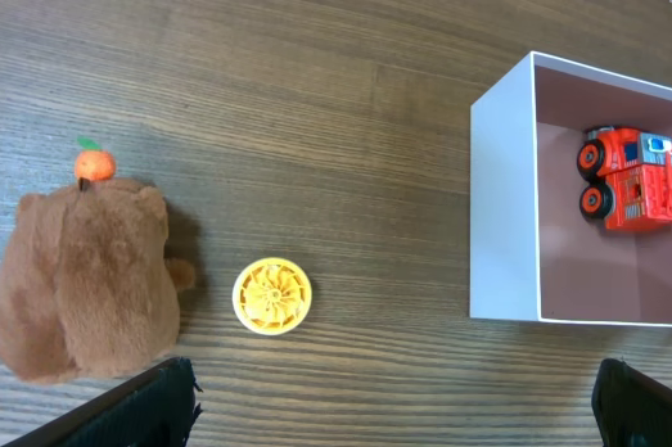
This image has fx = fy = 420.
Question: Would the red toy near (628,158) need a longer hook than the brown plush toy near (91,283) to pull it in to the camera?
Answer: Yes.

Question: From the camera's angle, does the brown plush toy near (91,283) head right if it's pushed away from the yellow disc?
Answer: No.

Question: Cropping away the lower part of the picture bit by bit, which of the red toy near (628,158) or the brown plush toy near (91,283) is the last to remain?
Answer: The red toy.

Question: In the camera view, is neither 'the gripper is left of the yellow disc' nor 'the yellow disc is right of the gripper' false?
Answer: No.

Question: If a robot asked for the rightmost of the brown plush toy near (91,283) and the red toy near (628,158) picked the brown plush toy near (91,283), did it make a mistake?
Answer: Yes.

